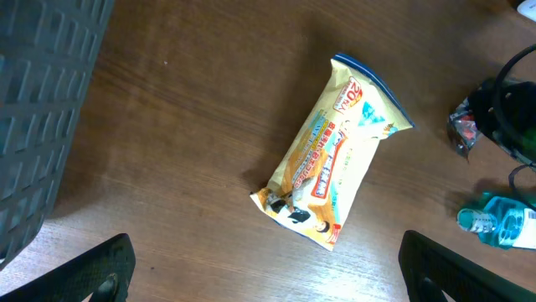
> If this photo were rotated a quarter turn anticlockwise, which part would the packet at column 358, row 114 end up in, top or bottom?
1. bottom 2. top
2
> After img = np.flipud(img), which side of the blue bottle at column 503, row 222 is the packet at column 358, row 114 on, left or right?
1. left 2. right
1
> If you crop this photo a little at a time from the bottom edge, which of the packet at column 358, row 114 or the blue bottle at column 503, row 222 gets cut off first?
1. the blue bottle 2. the packet
1
